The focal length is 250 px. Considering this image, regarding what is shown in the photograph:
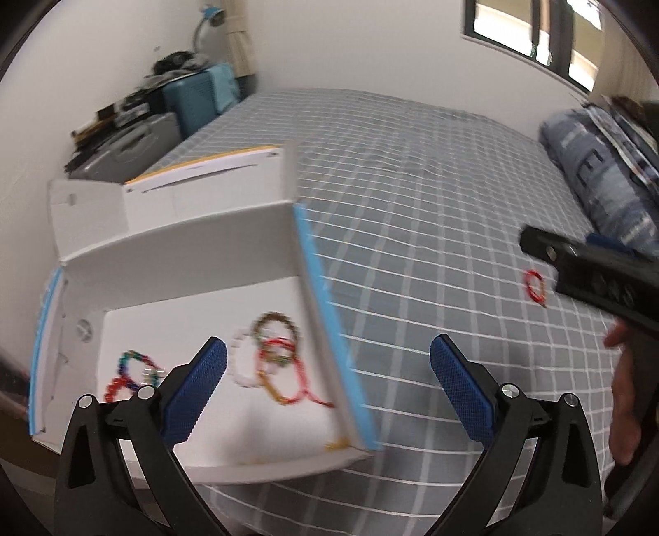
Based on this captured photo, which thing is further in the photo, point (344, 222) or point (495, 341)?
point (344, 222)

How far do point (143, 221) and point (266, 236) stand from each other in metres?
0.337

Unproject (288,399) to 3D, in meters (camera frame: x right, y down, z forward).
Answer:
(-0.041, 0.133, 0.237)

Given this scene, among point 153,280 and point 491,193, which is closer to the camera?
point 153,280

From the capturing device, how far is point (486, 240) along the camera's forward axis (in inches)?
16.07

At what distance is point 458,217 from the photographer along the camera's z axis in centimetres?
45.4

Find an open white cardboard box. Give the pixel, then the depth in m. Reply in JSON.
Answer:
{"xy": [197, 256], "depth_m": 0.267}

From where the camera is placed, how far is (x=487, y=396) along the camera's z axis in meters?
0.063

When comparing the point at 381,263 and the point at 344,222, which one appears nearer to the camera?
the point at 381,263

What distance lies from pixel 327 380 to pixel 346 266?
16.3 centimetres

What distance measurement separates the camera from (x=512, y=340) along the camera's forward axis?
0.269 m

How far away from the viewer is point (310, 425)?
22.0 centimetres

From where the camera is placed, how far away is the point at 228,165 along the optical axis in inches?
16.66

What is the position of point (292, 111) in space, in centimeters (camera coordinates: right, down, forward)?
(-14.0, -62.4, 84.2)

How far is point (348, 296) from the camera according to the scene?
32.2 centimetres

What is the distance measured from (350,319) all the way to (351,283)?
0.055 metres

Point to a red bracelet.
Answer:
(535, 284)

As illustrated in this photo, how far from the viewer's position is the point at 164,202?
0.407 metres

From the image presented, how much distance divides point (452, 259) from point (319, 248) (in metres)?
0.213
